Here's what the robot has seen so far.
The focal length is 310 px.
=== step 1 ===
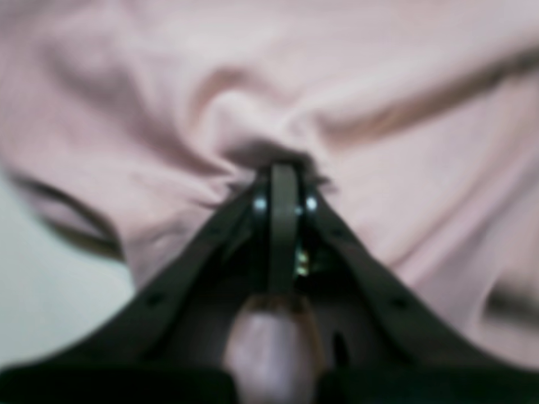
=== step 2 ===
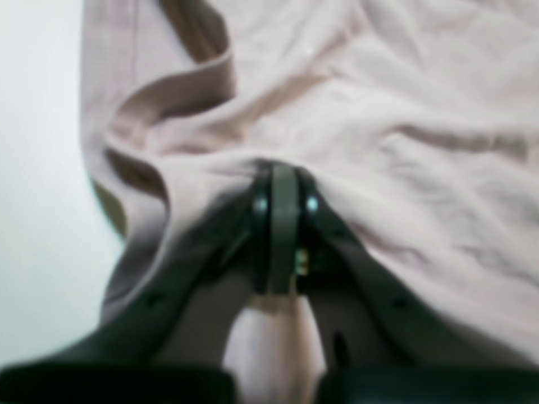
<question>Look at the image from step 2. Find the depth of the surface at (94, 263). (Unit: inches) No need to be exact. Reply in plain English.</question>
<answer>The camera is 5 inches from the surface at (94, 263).</answer>
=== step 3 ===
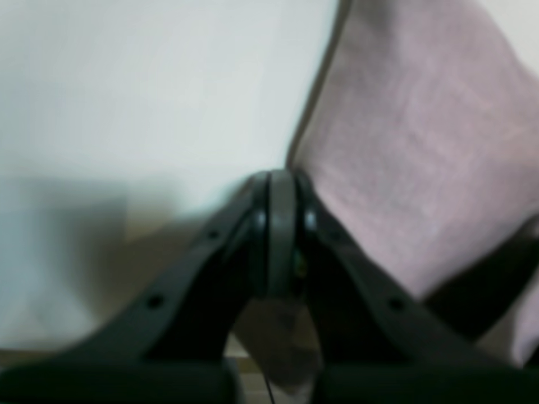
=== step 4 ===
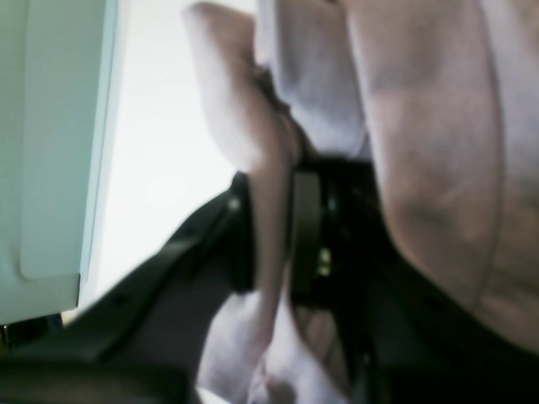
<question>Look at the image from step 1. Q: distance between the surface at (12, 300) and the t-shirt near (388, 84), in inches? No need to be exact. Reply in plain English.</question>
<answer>About 6 inches, straight-line.</answer>
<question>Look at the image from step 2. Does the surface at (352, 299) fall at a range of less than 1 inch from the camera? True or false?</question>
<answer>False.</answer>
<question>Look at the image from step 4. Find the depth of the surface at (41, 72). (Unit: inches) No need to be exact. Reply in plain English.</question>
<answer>The depth is 19 inches.</answer>
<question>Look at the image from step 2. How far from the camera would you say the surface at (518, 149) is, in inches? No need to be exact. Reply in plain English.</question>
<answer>The camera is 7 inches from the surface at (518, 149).</answer>
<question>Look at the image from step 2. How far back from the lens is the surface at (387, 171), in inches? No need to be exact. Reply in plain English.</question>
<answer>Looks like 6 inches.</answer>
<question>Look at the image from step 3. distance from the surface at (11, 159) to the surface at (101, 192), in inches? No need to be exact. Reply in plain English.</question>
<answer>1 inch</answer>
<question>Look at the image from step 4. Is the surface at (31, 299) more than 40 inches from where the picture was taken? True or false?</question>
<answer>False.</answer>
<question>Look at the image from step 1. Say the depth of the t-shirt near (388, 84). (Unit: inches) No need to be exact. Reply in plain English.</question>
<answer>About 5 inches.</answer>
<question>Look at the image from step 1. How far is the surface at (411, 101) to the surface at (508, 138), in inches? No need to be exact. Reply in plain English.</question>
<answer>Just about 2 inches.</answer>
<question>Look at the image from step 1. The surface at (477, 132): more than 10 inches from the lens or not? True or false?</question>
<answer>False.</answer>
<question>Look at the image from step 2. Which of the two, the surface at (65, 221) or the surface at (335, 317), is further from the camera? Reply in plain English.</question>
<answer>I think the surface at (65, 221).</answer>
